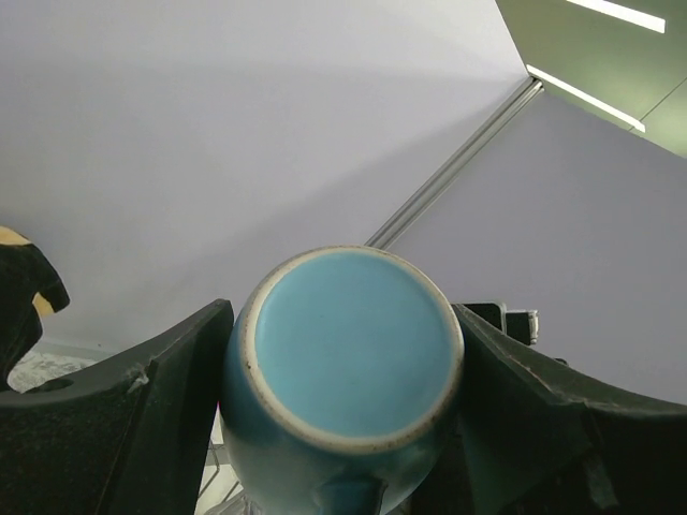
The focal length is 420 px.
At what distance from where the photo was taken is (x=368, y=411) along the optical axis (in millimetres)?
98

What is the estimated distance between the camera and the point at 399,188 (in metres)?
0.882

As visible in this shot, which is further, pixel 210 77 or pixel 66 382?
pixel 210 77

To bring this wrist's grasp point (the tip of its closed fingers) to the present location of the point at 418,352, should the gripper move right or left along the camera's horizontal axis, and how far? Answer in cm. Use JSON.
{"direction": "right", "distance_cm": 2.2}

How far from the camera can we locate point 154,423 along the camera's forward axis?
91 millimetres

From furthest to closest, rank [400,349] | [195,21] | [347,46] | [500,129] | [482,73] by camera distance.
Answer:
1. [500,129]
2. [482,73]
3. [347,46]
4. [195,21]
5. [400,349]

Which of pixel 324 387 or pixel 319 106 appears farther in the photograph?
pixel 319 106

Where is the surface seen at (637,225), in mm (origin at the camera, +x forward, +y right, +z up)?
(654, 461, 60)

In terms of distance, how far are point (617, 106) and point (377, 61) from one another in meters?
2.486

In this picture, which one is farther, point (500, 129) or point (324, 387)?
point (500, 129)

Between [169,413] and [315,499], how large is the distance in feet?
0.136

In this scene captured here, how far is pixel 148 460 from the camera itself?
0.292ft

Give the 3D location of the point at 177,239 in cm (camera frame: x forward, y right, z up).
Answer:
(70.9, -28.7, 4.1)

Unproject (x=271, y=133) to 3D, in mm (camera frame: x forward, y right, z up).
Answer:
(661, -119, 206)

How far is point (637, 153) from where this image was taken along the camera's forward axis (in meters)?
0.685

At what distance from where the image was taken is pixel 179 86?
1.809 feet

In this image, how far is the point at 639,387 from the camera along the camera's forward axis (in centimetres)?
58.9

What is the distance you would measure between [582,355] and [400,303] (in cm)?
65.2

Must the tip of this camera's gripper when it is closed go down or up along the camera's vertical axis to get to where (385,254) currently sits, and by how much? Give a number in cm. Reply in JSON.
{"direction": "up", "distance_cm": 2.1}

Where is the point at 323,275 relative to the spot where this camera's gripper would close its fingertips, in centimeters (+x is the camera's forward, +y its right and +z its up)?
(-3.4, -0.2, 1.5)

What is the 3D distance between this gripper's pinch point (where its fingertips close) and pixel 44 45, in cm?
52.4

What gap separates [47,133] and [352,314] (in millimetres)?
580

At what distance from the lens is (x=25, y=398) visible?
0.067 meters

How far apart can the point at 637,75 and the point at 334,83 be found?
2270 mm

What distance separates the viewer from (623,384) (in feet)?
1.975

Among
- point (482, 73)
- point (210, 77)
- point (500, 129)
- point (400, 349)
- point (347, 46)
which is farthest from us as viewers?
point (500, 129)

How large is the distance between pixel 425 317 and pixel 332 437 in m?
0.040
